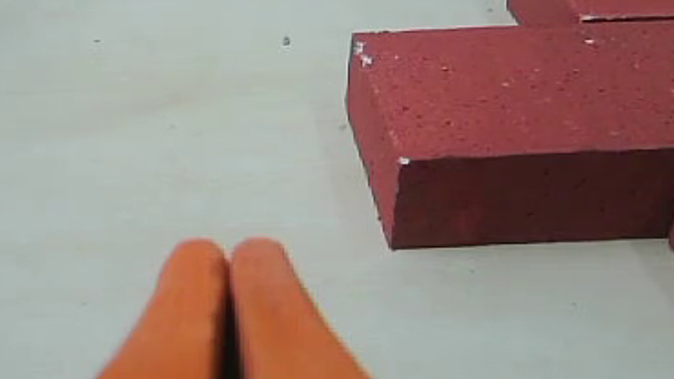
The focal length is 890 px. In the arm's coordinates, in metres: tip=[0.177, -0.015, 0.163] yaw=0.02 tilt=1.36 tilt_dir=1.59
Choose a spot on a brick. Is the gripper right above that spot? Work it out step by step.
Brick: pixel (547, 132)
Spot straight below the gripper: below the picture
Gap right in the picture ≈ 0.147 m
Gap up in the picture ≈ 0.238 m
Picture right, in the arm's axes = (cos(yaw), sin(yaw)) = (cos(0.02), sin(0.02)) = (1.000, 0.020)
Picture up, in the arm's axes = (-sin(yaw), cos(yaw)) = (-0.020, 1.000)
Move = gap right × picture right + gap up × picture up = 0.147 × (1.000, 0.020) + 0.238 × (-0.020, 1.000) = (0.142, 0.241) m
Target = tip + move = (0.177, -0.015) + (0.142, 0.241) = (0.319, 0.226) m
Length of the move = √(0.142² + 0.241²) = 0.280 m
Lined up (within 0.02 m)? 0.280 ≥ 0.02, so no
